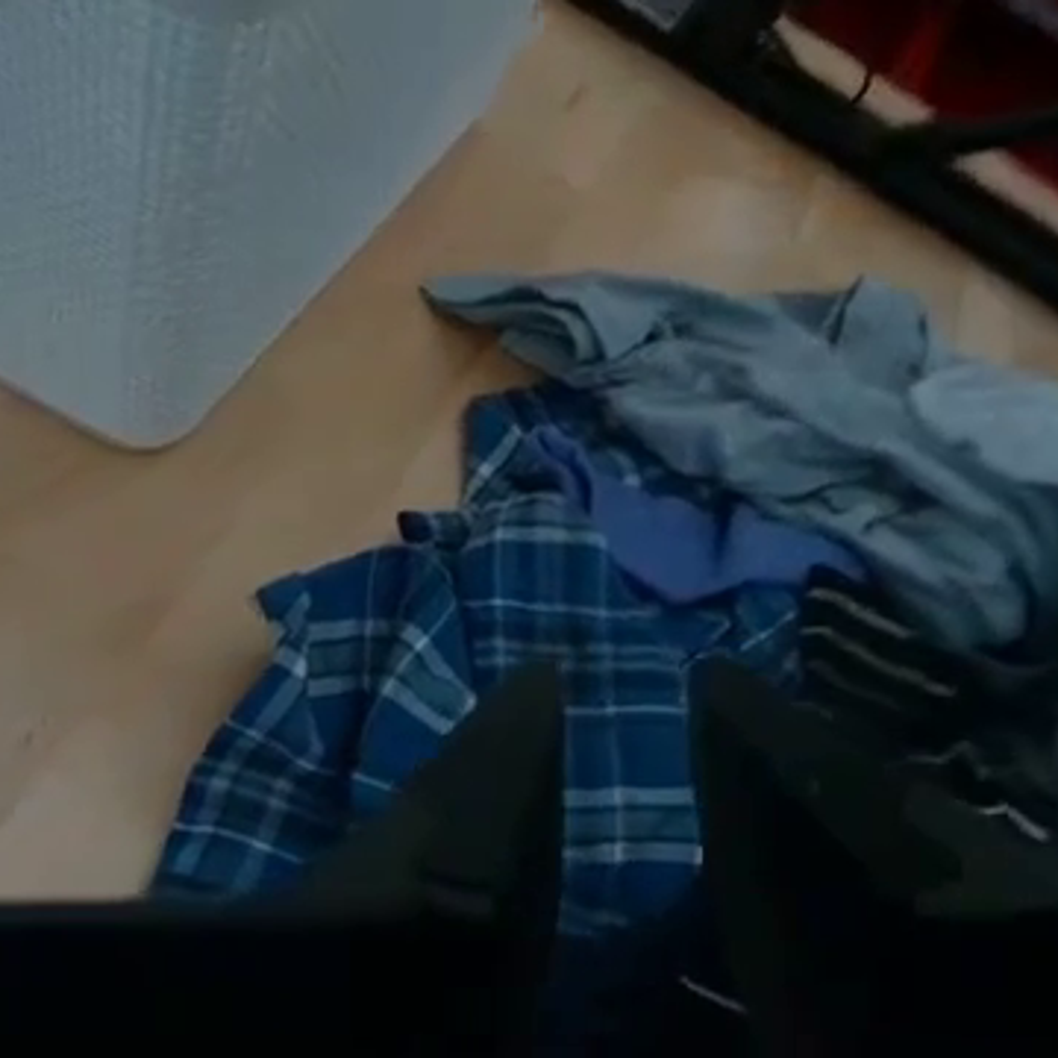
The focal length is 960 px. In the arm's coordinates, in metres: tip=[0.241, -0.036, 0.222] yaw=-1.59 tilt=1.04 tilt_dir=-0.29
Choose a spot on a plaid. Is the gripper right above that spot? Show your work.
Plaid: pixel (415, 618)
Where the gripper would land: (256, 1019)
Gap right in the image ≈ 0.020 m
Gap up in the image ≈ 0.108 m
Image right, in the arm's axes = (cos(yaw), sin(yaw)) = (cos(-1.59), sin(-1.59)) = (-0.019, -1.000)
Image up, in the arm's axes = (-sin(yaw), cos(yaw)) = (1.000, -0.019)
Move = gap right · image right + gap up · image up = 0.020 · (-0.019, -1.000) + 0.108 · (1.000, -0.019) = (0.108, -0.022) m
Target = tip + move = (0.241, -0.036) + (0.108, -0.022) = (0.349, -0.058) m
Distance to move = √(0.108² + (-0.022)²) = 0.110 m
Lined up (within 0.02 m)? 0.110 ≥ 0.02, so no
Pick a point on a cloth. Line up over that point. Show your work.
Cloth: pixel (894, 442)
Where the gripper would land: (256, 1019)
Gap right in the image ≈ 0.206 m
Gap up in the image ≈ 0.219 m
Image right, in the arm's axes = (cos(yaw), sin(yaw)) = (cos(-1.59), sin(-1.59)) = (-0.019, -1.000)
Image up, in the arm's axes = (-sin(yaw), cos(yaw)) = (1.000, -0.019)
Move = gap right · image right + gap up · image up = 0.206 · (-0.019, -1.000) + 0.219 · (1.000, -0.019) = (0.215, -0.210) m
Target = tip + move = (0.241, -0.036) + (0.215, -0.210) = (0.456, -0.246) m
Distance to move = √(0.215² + (-0.210)²) = 0.301 m
Lined up to begin with (within 0.02 m)? 0.301 ≥ 0.02, so no
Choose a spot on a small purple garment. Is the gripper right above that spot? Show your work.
Small purple garment: pixel (692, 553)
Where the gripper would land: (256, 1019)
Gap right in the image ≈ 0.128 m
Gap up in the image ≈ 0.166 m
Image right, in the arm's axes = (cos(yaw), sin(yaw)) = (cos(-1.59), sin(-1.59)) = (-0.019, -1.000)
Image up, in the arm's axes = (-sin(yaw), cos(yaw)) = (1.000, -0.019)
Move = gap right · image right + gap up · image up = 0.128 · (-0.019, -1.000) + 0.166 · (1.000, -0.019) = (0.164, -0.131) m
Target = tip + move = (0.241, -0.036) + (0.164, -0.131) = (0.405, -0.167) m
Distance to move = √(0.164² + (-0.131)²) = 0.210 m
Lined up (within 0.02 m)? 0.210 ≥ 0.02, so no
